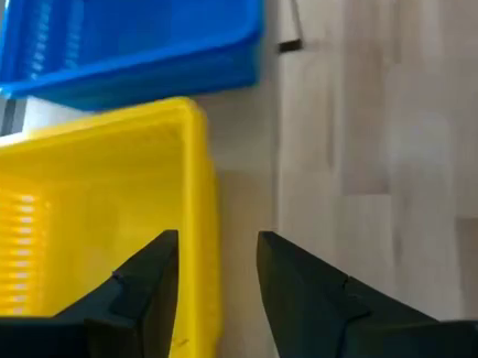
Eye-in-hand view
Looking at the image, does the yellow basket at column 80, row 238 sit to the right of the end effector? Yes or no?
no
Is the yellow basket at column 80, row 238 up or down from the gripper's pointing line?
down
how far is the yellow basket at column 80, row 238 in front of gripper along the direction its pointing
about 0.125 meters
